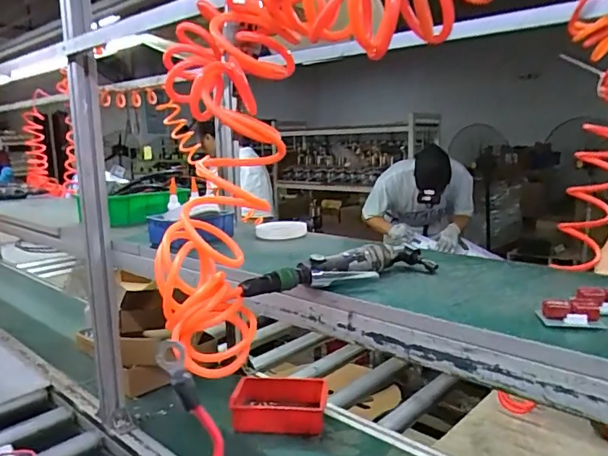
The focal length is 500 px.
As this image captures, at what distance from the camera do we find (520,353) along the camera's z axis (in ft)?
1.530

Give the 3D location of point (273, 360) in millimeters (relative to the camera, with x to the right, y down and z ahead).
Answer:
(-88, 379, 1424)

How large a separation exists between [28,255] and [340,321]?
2.182 m

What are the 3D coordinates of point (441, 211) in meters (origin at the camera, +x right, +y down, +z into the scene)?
(0.647, -0.077, 2.354)

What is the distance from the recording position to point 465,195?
2.302m

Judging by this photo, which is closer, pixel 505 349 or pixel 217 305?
pixel 505 349

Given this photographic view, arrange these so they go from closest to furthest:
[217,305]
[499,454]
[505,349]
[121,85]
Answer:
1. [505,349]
2. [217,305]
3. [499,454]
4. [121,85]

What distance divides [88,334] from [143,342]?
0.319 meters

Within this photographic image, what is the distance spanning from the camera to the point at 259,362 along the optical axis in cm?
139.2

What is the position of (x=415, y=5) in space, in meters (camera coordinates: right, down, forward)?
(0.103, -0.204, 0.459)

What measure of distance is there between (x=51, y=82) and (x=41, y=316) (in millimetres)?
770

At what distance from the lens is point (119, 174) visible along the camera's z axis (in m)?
1.134

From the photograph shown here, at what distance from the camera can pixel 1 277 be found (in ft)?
6.848

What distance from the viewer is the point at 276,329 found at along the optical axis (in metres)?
1.460

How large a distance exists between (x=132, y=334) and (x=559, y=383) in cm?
94.2

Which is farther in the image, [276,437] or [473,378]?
[276,437]

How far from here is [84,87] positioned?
2.928ft

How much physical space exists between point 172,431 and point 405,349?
63.7 centimetres

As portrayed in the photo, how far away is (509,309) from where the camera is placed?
54.4 cm

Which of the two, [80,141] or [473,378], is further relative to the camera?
[80,141]

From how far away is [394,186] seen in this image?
234.4 centimetres

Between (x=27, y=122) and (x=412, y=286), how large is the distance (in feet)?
5.579

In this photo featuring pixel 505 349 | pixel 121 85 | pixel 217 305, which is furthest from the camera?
pixel 121 85
